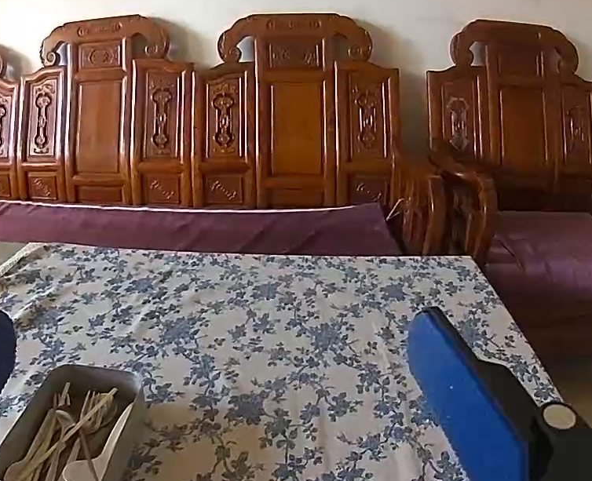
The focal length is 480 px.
Nearer to camera: point (231, 310), or point (519, 197)?

point (231, 310)

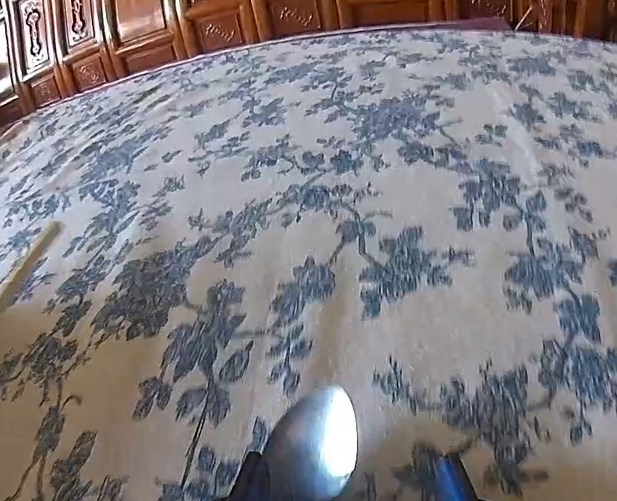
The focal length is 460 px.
Nearer to camera: point (150, 41), or point (331, 310)?

point (331, 310)

